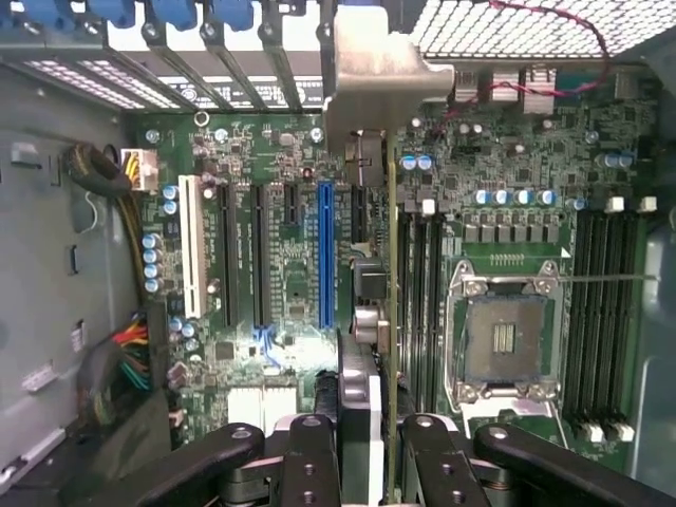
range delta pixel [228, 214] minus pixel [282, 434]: 14.6cm.
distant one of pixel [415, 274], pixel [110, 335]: Pixel [415, 274].
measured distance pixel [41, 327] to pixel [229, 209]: 11.4cm.
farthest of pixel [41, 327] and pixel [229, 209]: Pixel [229, 209].
